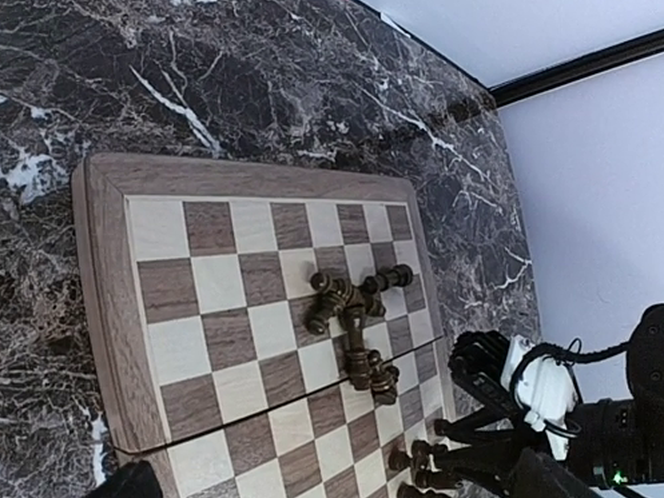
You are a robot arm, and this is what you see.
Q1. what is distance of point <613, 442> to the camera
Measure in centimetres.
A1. 22.0

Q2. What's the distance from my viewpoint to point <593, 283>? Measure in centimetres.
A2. 69.8

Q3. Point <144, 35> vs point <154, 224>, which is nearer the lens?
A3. point <154, 224>

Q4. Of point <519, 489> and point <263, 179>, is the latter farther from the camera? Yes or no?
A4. yes

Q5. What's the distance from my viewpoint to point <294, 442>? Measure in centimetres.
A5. 25.1

